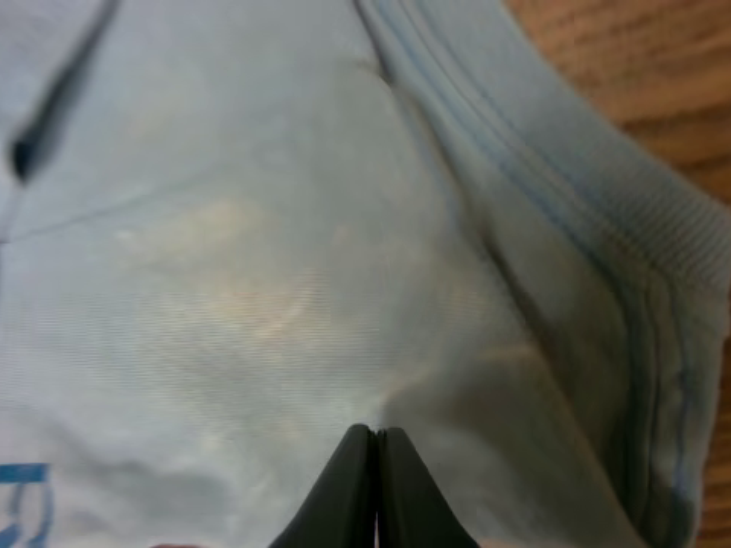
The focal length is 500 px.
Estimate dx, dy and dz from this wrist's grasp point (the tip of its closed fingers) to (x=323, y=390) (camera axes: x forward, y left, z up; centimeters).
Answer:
(2.4, 1.2, 0.6)

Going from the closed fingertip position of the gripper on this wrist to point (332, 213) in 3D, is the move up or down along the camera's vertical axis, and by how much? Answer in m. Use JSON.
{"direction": "up", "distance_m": 0.048}

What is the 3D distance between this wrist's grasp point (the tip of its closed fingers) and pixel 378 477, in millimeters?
21

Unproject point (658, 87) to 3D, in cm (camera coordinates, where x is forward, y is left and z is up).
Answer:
(9.4, -5.7, 3.6)

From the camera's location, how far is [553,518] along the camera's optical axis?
0.108m

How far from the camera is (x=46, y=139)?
0.133 metres

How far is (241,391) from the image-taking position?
0.413 feet

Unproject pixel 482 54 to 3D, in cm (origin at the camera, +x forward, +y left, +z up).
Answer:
(10.2, -2.4, 4.6)

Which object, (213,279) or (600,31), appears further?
(213,279)

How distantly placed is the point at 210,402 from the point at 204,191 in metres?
0.054

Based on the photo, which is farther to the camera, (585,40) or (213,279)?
(213,279)

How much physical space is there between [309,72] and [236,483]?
0.342 feet

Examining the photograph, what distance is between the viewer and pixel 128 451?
139 millimetres

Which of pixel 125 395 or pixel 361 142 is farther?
pixel 125 395

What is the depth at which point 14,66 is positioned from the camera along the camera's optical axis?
133 mm

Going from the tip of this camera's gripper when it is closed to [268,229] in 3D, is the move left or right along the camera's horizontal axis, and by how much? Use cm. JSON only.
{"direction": "left", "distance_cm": 2.5}

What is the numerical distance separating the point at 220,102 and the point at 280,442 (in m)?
0.084

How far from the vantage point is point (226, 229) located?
0.122m

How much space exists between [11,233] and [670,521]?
0.595 feet

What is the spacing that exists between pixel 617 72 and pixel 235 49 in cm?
8.4

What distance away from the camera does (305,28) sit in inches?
4.37

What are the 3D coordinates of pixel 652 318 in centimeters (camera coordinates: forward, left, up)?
(9.7, -5.7, -0.9)

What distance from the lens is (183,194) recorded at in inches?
4.89

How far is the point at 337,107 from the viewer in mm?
111

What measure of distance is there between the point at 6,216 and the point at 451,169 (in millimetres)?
126
